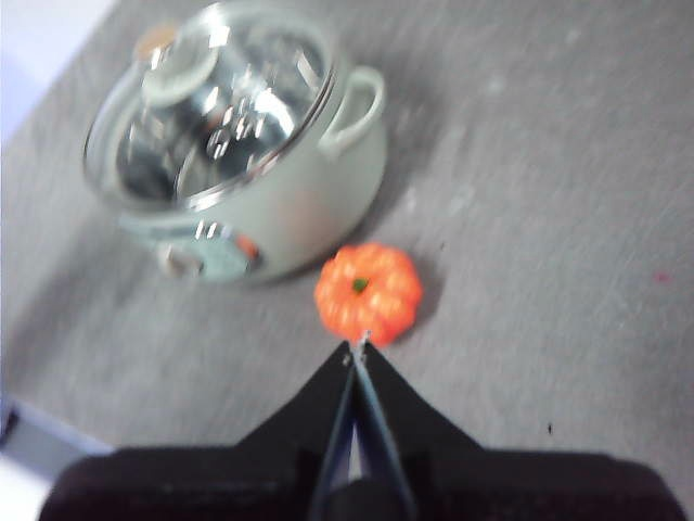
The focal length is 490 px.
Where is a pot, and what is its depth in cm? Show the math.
Pixel: (294, 212)
Edge pixels: (151, 248), (330, 35)
Size in pixels = sqrt((330 - 151)**2 + (248 - 35)**2) = 278 px
Actual size ~ 22.0 cm
Depth = focal length * actual size / size in pixels = 490 * 22.0 / 278 = 38.8 cm
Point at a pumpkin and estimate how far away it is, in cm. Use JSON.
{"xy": [369, 294], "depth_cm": 36.0}
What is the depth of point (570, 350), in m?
0.341
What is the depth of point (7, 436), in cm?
48.8
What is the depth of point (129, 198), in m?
0.402
